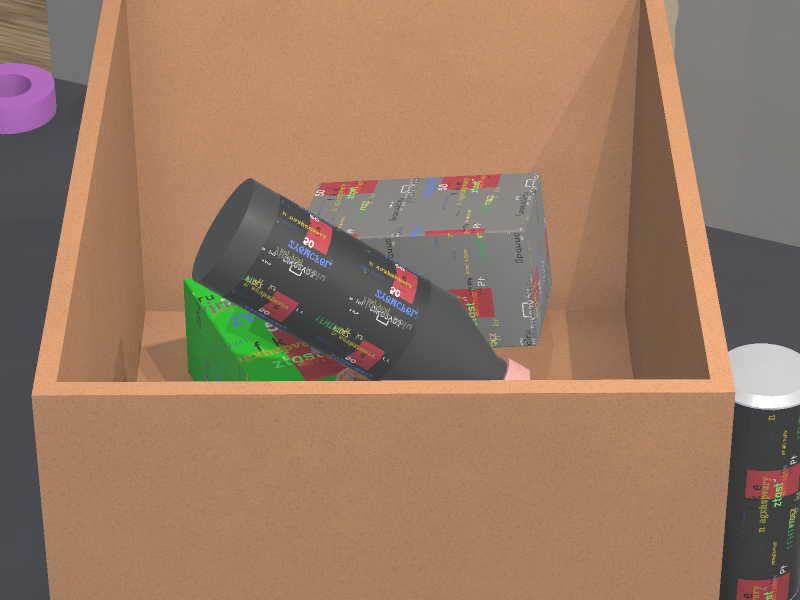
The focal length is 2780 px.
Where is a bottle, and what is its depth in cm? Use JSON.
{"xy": [340, 294], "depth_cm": 136.0}
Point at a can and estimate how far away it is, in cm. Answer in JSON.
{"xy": [763, 477], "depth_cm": 135.4}
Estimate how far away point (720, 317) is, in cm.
123.5
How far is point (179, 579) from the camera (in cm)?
124.1
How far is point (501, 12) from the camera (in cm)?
152.4
